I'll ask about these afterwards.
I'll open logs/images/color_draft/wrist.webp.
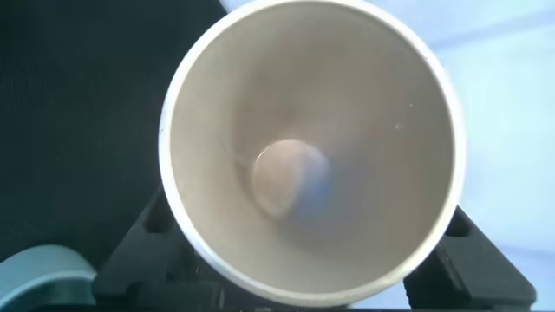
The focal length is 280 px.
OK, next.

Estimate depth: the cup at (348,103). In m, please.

0.108

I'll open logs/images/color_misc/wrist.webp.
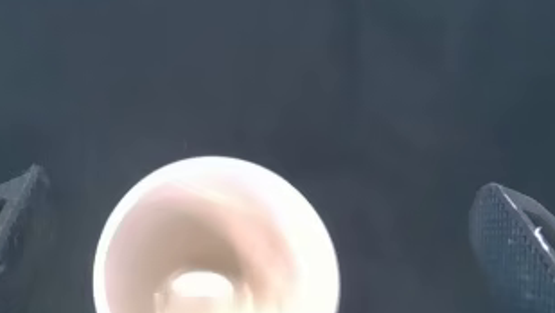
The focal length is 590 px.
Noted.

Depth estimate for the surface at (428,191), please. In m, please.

0.317

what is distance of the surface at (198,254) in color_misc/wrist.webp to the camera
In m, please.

0.268

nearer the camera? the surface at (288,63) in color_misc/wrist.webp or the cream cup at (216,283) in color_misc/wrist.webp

cream cup at (216,283) in color_misc/wrist.webp

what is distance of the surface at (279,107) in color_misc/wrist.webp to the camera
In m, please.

0.321

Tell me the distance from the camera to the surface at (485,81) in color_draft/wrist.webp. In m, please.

0.330

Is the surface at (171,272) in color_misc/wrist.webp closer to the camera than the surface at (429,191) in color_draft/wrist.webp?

no

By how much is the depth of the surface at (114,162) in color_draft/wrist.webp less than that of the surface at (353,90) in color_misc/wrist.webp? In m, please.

0.061

